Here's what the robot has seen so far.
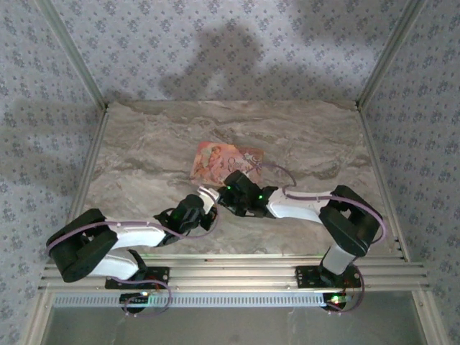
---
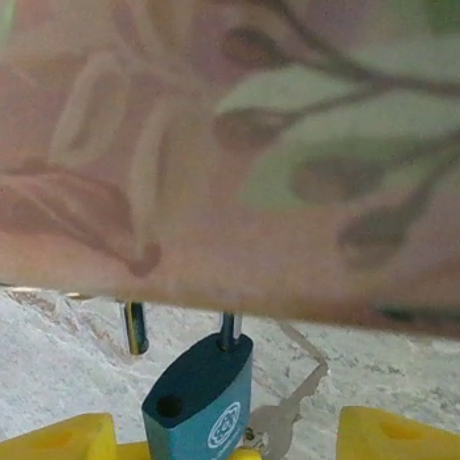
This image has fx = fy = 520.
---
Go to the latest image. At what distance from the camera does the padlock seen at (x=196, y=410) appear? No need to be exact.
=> about 9 centimetres
